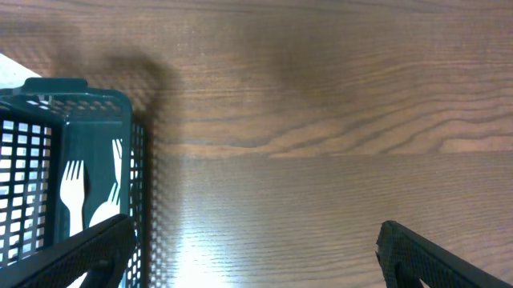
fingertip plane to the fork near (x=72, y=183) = 17.9 centimeters
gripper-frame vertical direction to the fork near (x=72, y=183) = down
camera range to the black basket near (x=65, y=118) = 30.0 centimeters
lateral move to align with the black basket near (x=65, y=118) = left: 22.2 centimeters
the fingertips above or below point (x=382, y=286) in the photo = above
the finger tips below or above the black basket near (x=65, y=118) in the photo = below
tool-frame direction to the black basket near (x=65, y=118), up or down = down
